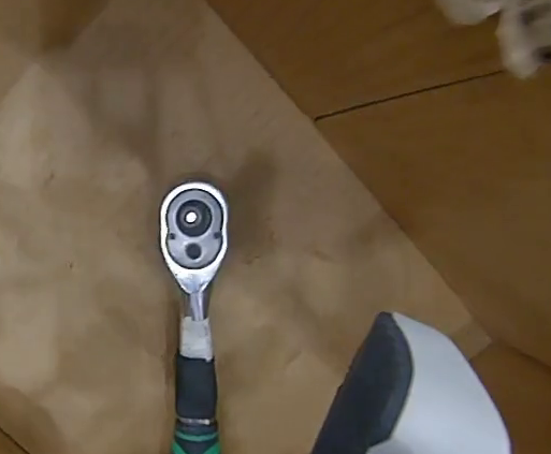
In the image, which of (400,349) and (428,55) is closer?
(400,349)

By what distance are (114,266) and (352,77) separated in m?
0.13

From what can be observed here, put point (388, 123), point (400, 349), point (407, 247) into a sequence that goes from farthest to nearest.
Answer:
1. point (407, 247)
2. point (388, 123)
3. point (400, 349)

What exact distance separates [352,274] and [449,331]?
0.06 m

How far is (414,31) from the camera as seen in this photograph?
0.15 m

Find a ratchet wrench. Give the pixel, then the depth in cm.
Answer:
(194, 386), 24.3 cm

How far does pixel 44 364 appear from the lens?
0.24 meters

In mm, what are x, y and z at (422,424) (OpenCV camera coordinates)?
(22, 31, 85)

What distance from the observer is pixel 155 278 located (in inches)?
9.73

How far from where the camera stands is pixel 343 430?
97 millimetres

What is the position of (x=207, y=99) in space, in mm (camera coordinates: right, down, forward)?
(-31, -55, 243)

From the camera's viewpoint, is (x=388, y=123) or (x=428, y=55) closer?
(x=428, y=55)

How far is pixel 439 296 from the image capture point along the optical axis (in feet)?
0.92

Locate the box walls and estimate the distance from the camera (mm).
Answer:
(528, 0), 112 mm

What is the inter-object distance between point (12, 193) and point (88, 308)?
0.07m

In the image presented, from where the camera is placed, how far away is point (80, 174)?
234 millimetres

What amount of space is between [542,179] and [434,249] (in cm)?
10.8

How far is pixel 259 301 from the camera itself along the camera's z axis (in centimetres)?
26.0

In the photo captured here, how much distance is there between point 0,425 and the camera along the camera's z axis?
0.24 m
